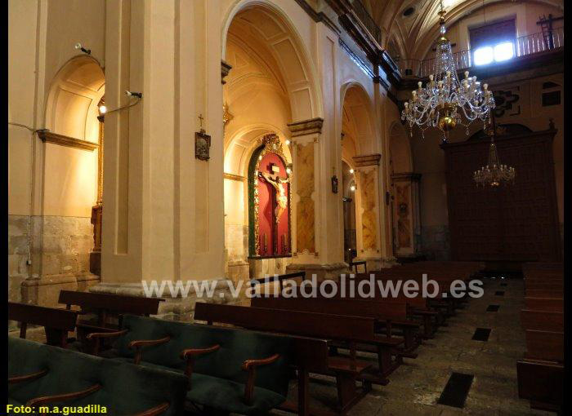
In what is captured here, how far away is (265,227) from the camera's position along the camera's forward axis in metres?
13.9

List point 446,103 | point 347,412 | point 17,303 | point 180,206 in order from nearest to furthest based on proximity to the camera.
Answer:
1. point 347,412
2. point 17,303
3. point 180,206
4. point 446,103

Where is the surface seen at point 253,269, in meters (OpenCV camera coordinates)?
(-1.04, 1.98, 13.04)

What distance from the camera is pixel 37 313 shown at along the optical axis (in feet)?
11.8

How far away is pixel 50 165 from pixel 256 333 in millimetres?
5433

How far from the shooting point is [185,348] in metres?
2.99

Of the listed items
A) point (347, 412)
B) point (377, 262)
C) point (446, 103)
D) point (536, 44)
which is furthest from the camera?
point (536, 44)

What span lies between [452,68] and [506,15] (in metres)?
9.27

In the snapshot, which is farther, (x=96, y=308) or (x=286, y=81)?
(x=286, y=81)

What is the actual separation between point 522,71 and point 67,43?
45.1ft

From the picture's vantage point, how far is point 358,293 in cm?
591

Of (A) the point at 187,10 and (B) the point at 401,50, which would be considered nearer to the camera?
(A) the point at 187,10

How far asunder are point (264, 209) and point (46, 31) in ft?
27.7

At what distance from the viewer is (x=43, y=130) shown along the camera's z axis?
21.2ft

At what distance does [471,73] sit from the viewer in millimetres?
14648

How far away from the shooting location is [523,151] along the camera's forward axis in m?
13.3

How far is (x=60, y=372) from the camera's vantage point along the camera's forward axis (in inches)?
87.7

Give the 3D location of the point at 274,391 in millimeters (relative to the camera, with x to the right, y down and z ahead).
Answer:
(-74, 1153, 2543)

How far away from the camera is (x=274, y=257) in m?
13.6

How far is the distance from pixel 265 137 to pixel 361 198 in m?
3.77

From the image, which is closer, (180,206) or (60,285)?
(180,206)

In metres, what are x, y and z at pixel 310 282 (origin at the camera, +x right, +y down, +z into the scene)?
(0.50, 1.50, 8.16)

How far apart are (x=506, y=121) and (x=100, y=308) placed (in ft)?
46.6
